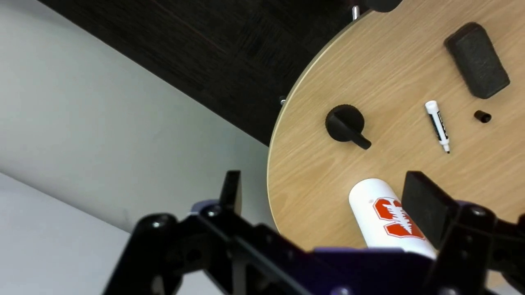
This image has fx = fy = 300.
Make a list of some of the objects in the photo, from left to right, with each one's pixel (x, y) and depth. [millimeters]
- white bottle: [380, 217], 521 mm
- white dry-erase marker: [432, 110], 544 mm
- black whiteboard eraser: [471, 48], 484 mm
- black marker cap: [483, 117], 544 mm

